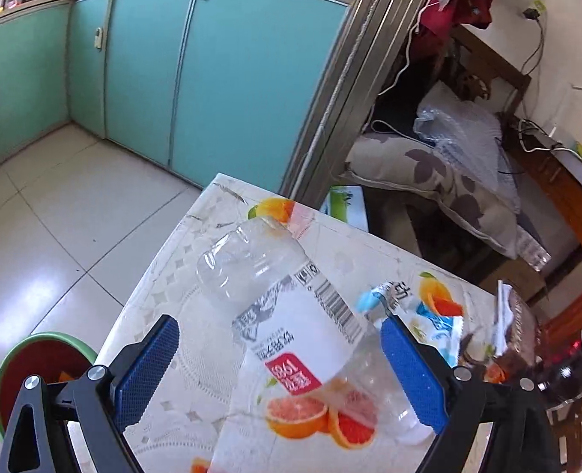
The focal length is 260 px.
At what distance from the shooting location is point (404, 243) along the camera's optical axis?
0.53m

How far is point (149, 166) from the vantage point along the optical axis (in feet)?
2.90

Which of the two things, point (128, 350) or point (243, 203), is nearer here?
point (128, 350)

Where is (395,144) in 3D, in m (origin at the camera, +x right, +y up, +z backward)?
(0.232, 0.204, -0.524)

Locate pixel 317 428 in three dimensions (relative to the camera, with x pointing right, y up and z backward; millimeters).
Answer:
(17, -114, -126)

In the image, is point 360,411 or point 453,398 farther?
point 360,411

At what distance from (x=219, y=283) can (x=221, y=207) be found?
0.374 ft

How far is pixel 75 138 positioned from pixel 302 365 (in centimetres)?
138.2

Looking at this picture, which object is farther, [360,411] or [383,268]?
[383,268]

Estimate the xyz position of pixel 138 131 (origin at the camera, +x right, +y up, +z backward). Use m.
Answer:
(-0.560, 0.396, -0.800)

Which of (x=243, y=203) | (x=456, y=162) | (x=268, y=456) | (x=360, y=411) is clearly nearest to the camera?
(x=268, y=456)

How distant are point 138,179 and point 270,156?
0.51 meters

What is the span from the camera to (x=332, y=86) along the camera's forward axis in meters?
0.31

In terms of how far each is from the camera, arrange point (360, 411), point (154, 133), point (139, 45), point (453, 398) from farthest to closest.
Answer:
point (154, 133), point (139, 45), point (360, 411), point (453, 398)

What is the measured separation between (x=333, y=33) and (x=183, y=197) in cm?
67.8

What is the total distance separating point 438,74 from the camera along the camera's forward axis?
0.69m

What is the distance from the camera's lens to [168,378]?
0.393 ft

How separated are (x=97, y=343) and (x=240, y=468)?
22.08 inches

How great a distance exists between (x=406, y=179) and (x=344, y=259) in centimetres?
37.1

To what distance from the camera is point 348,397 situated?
0.477 ft

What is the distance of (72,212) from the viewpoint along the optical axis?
0.64m

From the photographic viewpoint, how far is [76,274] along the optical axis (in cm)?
52.8

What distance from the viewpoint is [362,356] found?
16.6 cm
